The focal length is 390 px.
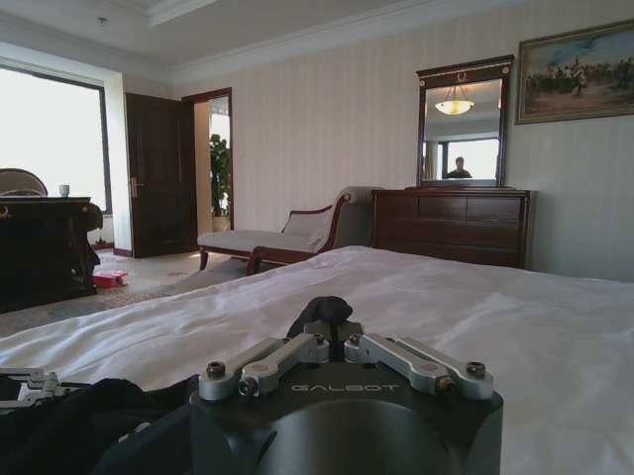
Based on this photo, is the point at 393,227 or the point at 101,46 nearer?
the point at 393,227

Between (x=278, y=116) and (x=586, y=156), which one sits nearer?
(x=586, y=156)

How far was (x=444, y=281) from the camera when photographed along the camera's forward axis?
1.05m

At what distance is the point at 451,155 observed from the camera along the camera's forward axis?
3.18m

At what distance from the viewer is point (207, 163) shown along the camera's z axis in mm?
5321

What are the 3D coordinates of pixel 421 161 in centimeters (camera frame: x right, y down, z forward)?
(92.5, -67.0, 330.2)

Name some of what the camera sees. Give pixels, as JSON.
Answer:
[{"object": "dark tuft", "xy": [322, 312]}]

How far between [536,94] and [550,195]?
0.74 meters

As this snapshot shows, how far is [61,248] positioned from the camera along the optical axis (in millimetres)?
3095

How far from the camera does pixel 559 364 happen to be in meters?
0.55

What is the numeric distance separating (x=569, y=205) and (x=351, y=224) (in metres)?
1.60

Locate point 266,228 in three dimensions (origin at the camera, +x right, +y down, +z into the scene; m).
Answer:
(-0.523, -0.139, 4.425)

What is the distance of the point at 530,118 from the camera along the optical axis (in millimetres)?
2848

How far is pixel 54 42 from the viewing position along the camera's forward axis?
3811mm

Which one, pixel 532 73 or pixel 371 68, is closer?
pixel 532 73

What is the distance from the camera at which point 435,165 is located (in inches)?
128.38

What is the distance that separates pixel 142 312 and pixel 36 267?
109.34 inches

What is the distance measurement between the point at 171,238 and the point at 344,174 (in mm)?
2537
